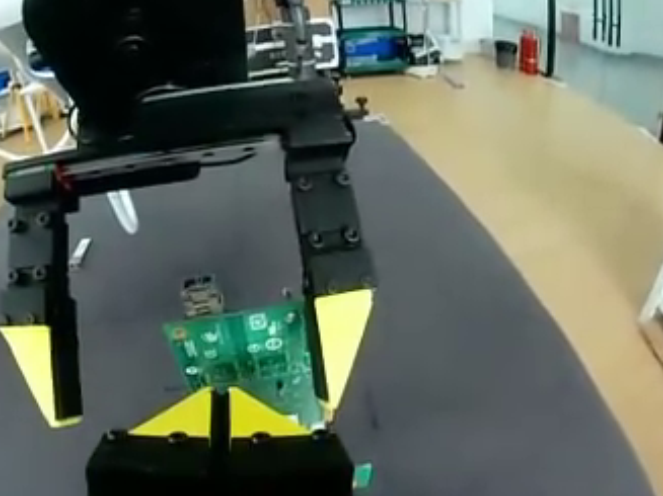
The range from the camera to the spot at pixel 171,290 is 0.400 m.
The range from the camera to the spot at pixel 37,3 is 0.085 m.
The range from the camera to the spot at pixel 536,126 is 2.653 m.
